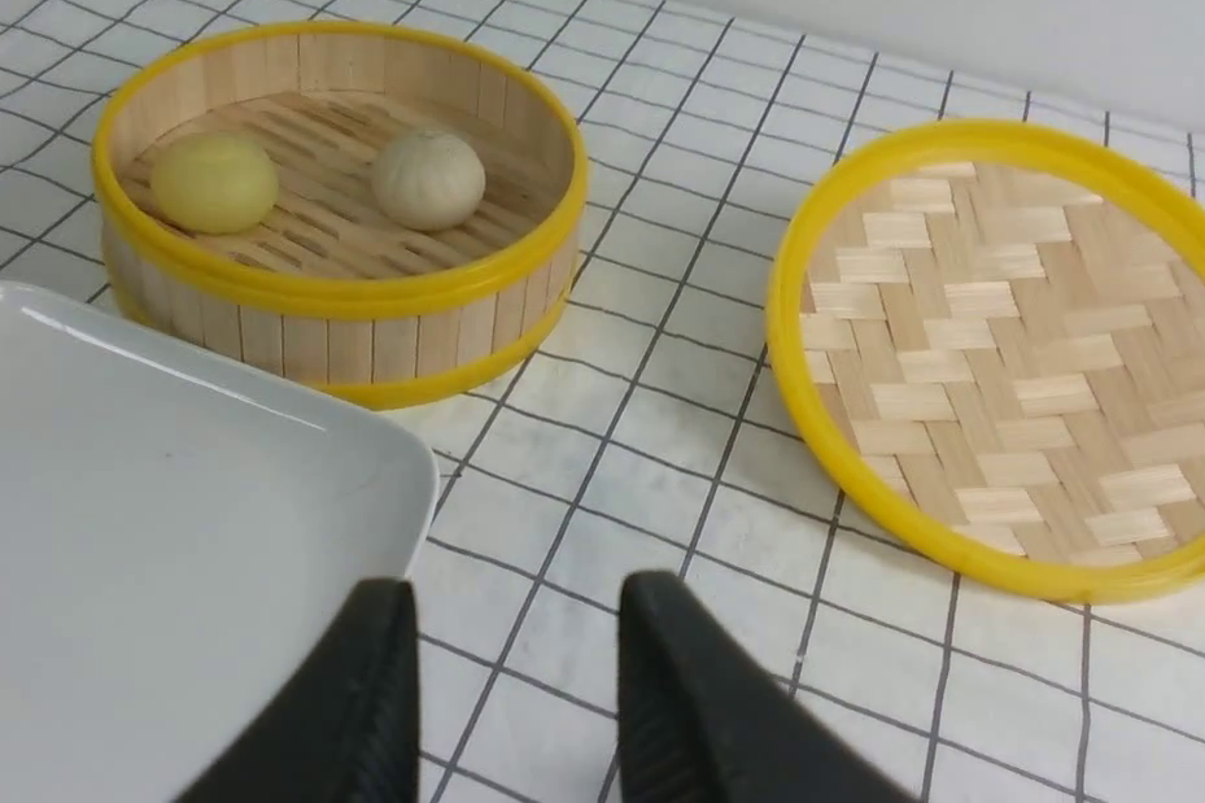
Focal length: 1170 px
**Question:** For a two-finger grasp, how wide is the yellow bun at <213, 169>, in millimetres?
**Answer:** The yellow bun at <213, 169>: about 56 millimeters.

